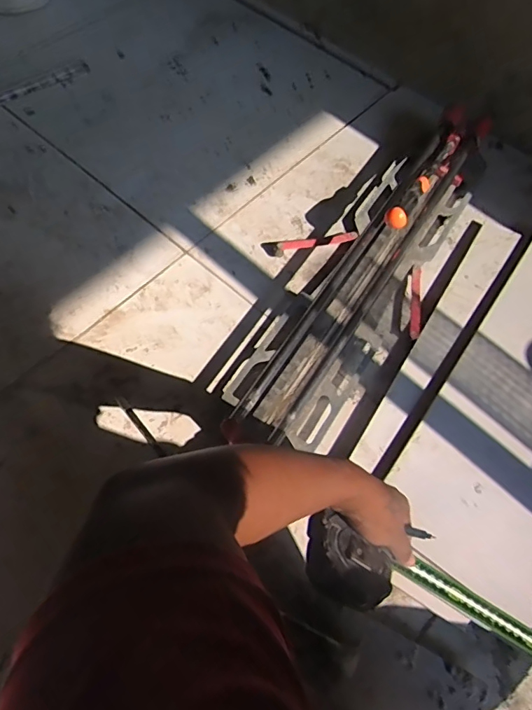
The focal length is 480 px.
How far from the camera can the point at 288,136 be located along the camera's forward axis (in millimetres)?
984

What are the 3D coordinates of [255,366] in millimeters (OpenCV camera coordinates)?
(-15, 17, 707)

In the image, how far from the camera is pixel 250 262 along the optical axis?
820mm

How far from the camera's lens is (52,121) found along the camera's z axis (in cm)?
95.2

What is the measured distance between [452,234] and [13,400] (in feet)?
2.557

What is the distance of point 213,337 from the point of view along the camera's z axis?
29.35 inches

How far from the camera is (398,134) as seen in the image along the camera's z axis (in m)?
0.985

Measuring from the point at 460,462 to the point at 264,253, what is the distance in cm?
45.2

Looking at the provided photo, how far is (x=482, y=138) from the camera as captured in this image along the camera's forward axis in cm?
94.6

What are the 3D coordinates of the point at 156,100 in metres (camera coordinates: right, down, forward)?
(-0.231, -0.536, 1.008)

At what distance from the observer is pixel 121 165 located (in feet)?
2.991

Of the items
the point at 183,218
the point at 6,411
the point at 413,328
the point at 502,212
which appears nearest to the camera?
the point at 6,411

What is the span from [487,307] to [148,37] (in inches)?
37.70

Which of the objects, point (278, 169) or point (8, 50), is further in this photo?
point (8, 50)

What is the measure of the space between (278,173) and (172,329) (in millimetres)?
401

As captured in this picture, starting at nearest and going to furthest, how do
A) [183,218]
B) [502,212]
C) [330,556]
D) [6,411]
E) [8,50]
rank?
[330,556] → [6,411] → [183,218] → [502,212] → [8,50]

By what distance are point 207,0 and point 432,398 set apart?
1131 mm

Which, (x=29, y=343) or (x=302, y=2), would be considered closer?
(x=29, y=343)

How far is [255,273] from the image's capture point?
32.05 inches

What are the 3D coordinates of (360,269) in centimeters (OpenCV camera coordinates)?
(15.6, -14.2, 79.2)

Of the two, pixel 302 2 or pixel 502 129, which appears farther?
pixel 302 2

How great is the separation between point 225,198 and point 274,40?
540mm

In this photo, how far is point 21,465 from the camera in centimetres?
63.7
